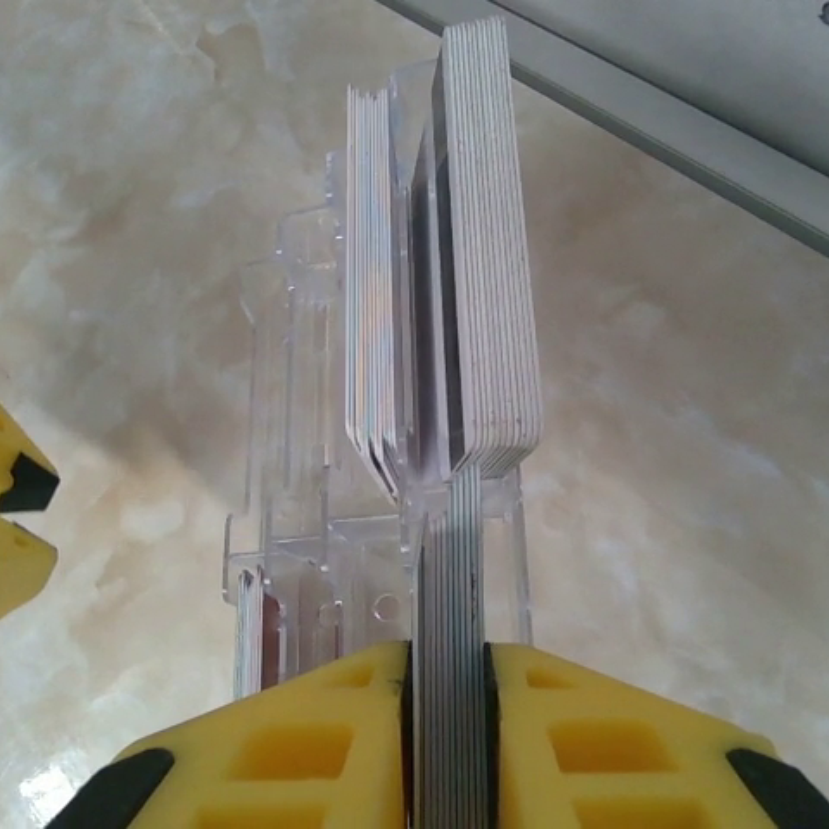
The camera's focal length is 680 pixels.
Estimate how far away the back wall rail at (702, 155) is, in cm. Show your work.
Real size ≈ 2.3 cm
Endpoints: (690, 177), (721, 122)
Apparent size = √((721 − 690)² + (177 − 122)²) = 63 px
Distance from the camera = focal length × real size / apparent size = 680 × 2.3 / 63 = 24.8 cm
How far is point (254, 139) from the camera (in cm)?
29.0
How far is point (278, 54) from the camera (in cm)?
30.2
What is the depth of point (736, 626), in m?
0.20
